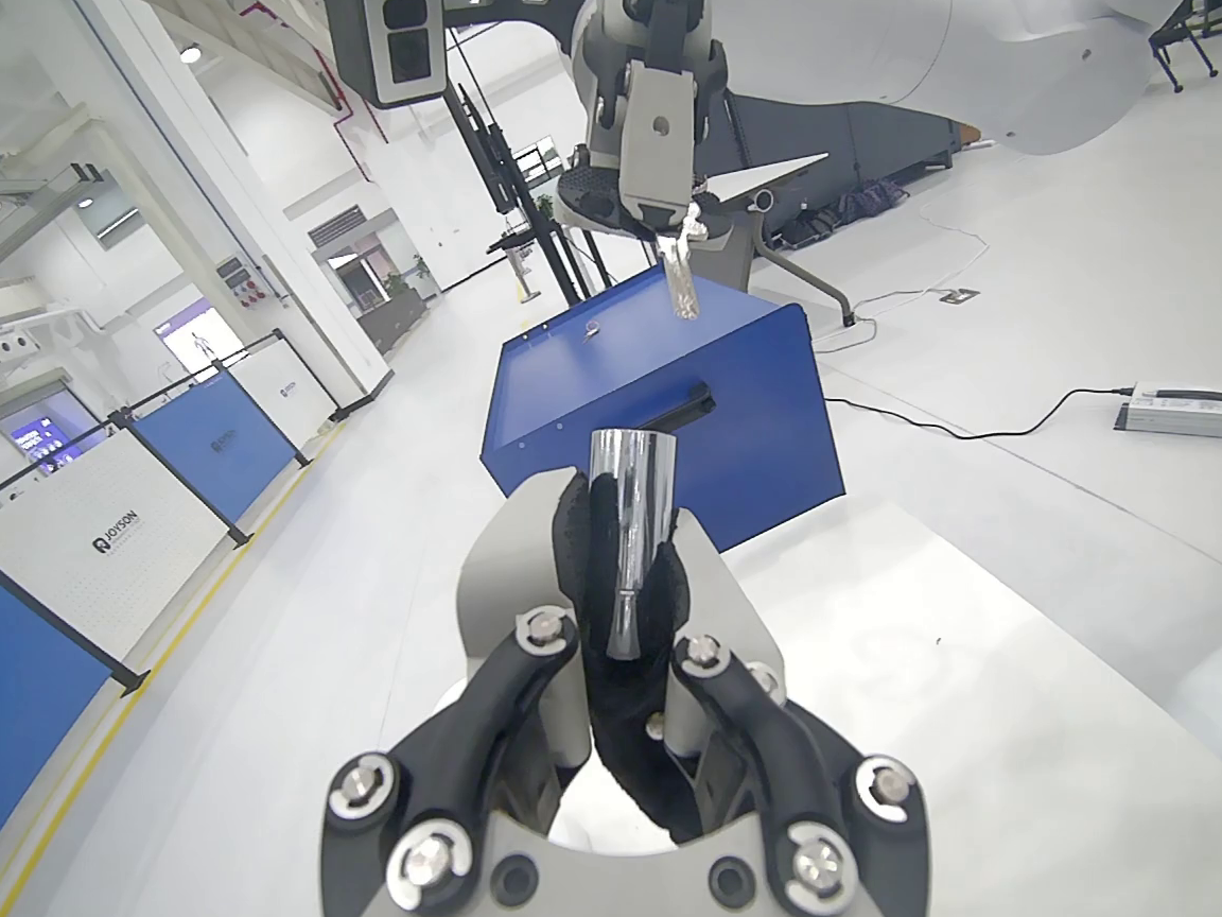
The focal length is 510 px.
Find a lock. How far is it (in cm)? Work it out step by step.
Location: (630, 507)
Opposite edges: (627, 659), (634, 429)
Apparent size = √((634 − 627)² + (659 − 429)²) = 230 px
Real size ≈ 5.0 cm
Distance from the camera = focal length × real size ÷ apparent size = 510 × 5.0 ÷ 230 = 11.1 cm
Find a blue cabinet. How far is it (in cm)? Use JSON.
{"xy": [660, 401], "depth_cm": 59.2}
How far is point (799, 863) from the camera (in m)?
0.057
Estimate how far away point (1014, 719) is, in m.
0.352
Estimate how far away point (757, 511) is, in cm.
67.7
